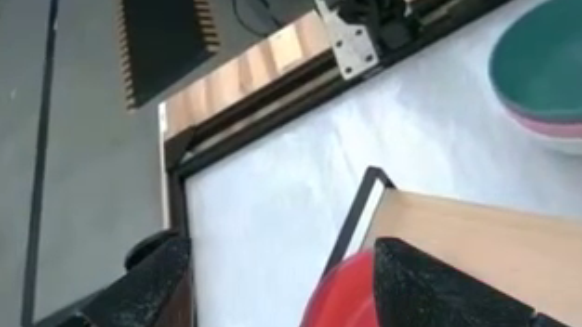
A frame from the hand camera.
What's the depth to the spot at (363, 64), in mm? Looks like 789 millimeters.
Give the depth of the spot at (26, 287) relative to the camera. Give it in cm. Somewhere near 227.8 centimeters.
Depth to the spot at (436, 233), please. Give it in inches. Roughly 18.8 inches from the viewpoint.
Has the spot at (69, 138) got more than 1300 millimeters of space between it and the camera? yes
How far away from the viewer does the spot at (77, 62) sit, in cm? Roughly 301.3 centimeters from the viewpoint.
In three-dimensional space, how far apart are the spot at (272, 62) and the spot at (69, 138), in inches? I'd say 79.4 inches.
